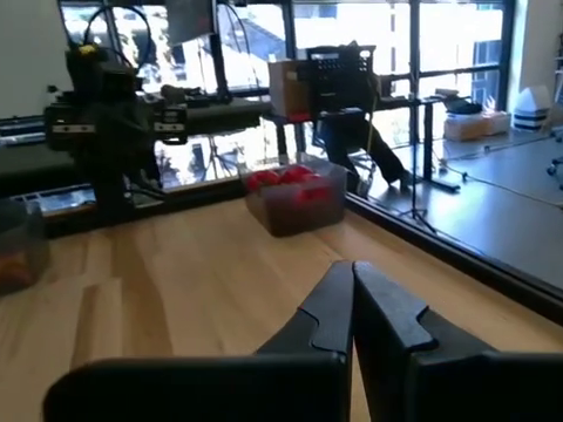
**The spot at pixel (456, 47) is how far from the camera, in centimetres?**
458.7

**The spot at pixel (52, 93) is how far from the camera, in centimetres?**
289.6

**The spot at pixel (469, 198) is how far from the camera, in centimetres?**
290.0

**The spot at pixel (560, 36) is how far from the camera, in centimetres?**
465.2

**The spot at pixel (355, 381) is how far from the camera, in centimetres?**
29.8

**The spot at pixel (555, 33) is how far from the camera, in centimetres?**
462.8

